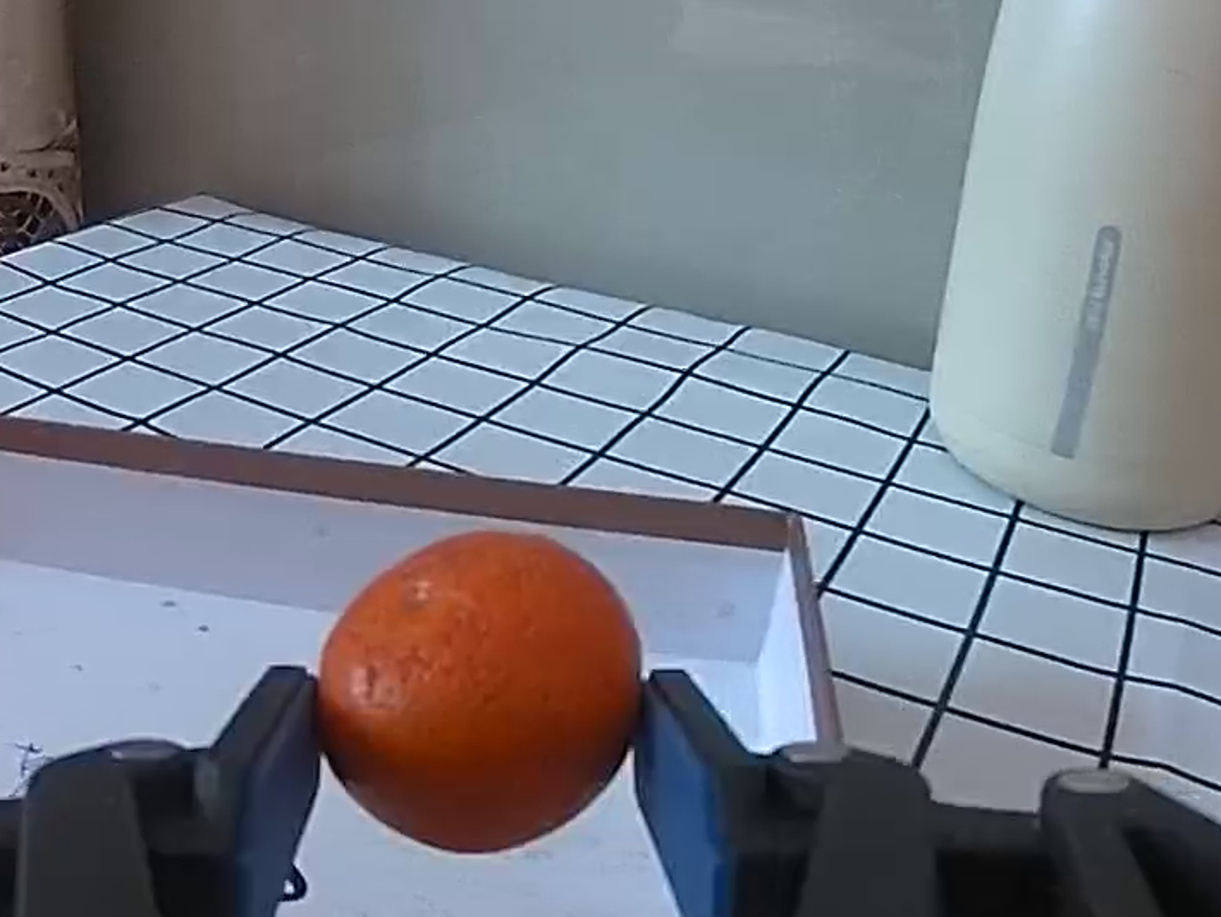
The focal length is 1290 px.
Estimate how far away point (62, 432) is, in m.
0.35
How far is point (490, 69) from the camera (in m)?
0.63
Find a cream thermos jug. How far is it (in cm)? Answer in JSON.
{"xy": [1156, 97], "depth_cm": 36.0}
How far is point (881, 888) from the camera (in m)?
0.07
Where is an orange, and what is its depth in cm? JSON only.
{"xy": [487, 671], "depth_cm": 13.4}
